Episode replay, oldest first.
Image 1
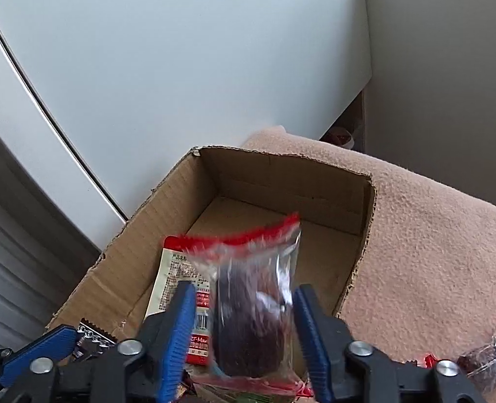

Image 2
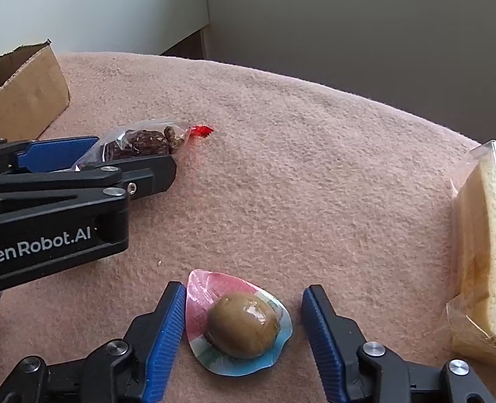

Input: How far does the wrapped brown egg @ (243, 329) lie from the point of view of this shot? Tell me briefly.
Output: Looks like 10.3 cm.
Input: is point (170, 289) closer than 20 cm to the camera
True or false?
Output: true
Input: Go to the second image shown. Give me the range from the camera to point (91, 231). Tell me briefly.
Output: Roughly 8.4 cm from the viewpoint.
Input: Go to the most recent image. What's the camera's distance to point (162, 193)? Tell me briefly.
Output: Somewhere near 15.9 cm.
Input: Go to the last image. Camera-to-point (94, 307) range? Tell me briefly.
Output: Looks like 12.0 cm.
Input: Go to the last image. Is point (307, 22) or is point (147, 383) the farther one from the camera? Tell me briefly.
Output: Point (307, 22) is deeper.
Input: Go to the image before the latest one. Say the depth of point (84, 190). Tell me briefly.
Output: That's 22.8 cm.
